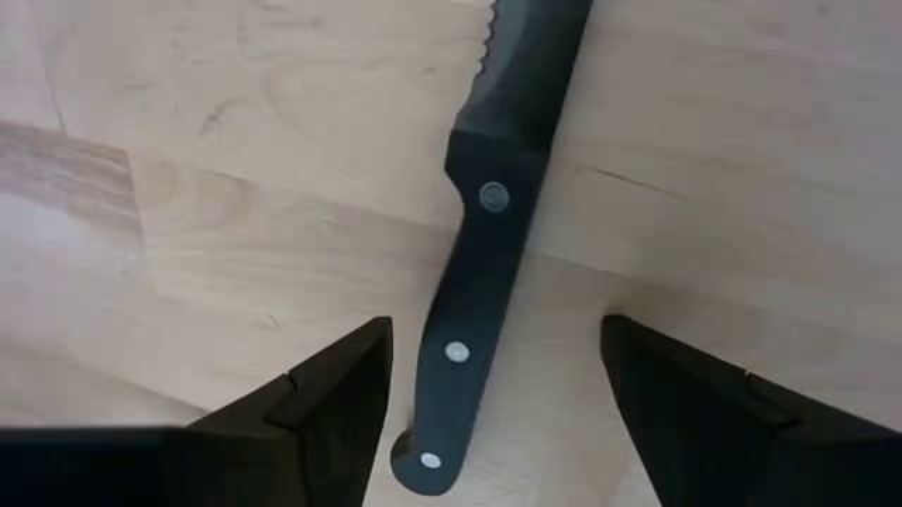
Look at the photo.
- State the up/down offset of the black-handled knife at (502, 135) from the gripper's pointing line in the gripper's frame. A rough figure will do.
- 5 centimetres up
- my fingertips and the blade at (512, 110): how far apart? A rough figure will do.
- 5 centimetres
